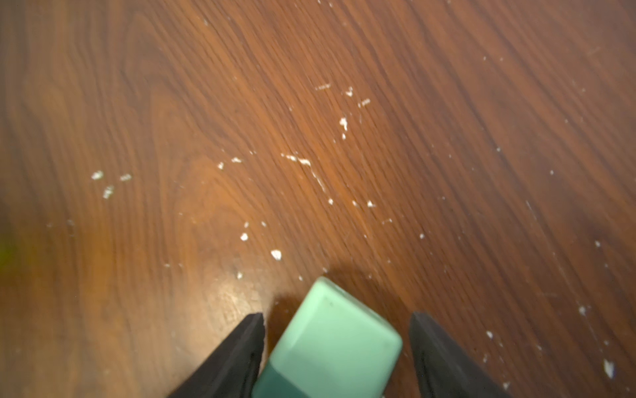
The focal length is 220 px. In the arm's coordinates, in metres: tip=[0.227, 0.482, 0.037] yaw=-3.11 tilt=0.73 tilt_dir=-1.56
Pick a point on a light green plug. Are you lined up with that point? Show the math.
Light green plug: at (330, 340)
Going straight down, the gripper lands at: (326, 327)
Error right in the image ~ 0.002 m
Error up in the image ~ 0.000 m
Image right, in the arm's axes = (cos(yaw), sin(yaw)) = (cos(-3.11), sin(-3.11)) = (-1.000, -0.032)
Image up, in the arm's axes = (-sin(yaw), cos(yaw)) = (0.032, -1.000)
Move = error right * image right + error up * image up = 0.002 * (-1.000, -0.032) + 0.000 * (0.032, -1.000) = (-0.002, 0.000) m
Goal = tip + move = (0.227, 0.482) + (-0.002, 0.000) = (0.225, 0.482) m
Length of the move = sqrt((-0.002)**2 + 0.000**2) = 0.002 m
Lined up (within 0.02 m)? 0.002 < 0.02, so yes
